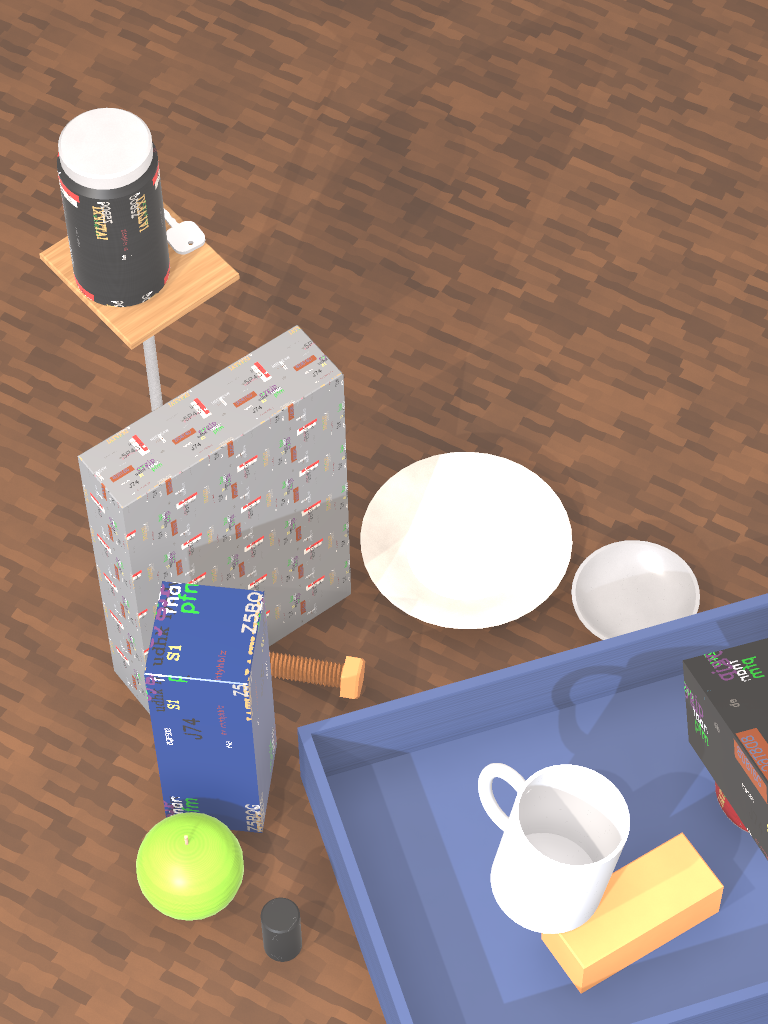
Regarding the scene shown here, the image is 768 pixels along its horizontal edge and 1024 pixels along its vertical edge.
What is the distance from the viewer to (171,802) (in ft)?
6.930

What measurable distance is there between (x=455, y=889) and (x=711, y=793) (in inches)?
8.14

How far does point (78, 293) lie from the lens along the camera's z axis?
2080 millimetres

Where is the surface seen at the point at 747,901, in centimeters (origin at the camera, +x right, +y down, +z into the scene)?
(26.4, 28.3, 209.9)

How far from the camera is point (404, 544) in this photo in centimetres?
227.0

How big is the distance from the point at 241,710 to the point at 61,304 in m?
0.554

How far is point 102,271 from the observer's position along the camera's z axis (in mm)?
2030

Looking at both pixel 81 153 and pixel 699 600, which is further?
pixel 699 600

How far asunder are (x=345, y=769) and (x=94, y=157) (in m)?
0.505

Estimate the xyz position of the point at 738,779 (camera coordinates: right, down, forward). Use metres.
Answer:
(0.249, 0.188, 2.026)

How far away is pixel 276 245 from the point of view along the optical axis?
2.445 m

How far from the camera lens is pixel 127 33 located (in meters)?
2.581

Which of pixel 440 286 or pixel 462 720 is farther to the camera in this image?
pixel 440 286

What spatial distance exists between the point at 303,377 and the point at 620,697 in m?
0.381

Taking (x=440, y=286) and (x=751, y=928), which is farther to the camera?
(x=440, y=286)

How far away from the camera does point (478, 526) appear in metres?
2.280

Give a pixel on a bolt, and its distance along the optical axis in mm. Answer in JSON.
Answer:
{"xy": [321, 672], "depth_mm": 2187}

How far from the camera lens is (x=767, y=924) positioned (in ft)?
6.851

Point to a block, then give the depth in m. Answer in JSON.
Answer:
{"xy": [639, 913], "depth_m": 2.046}
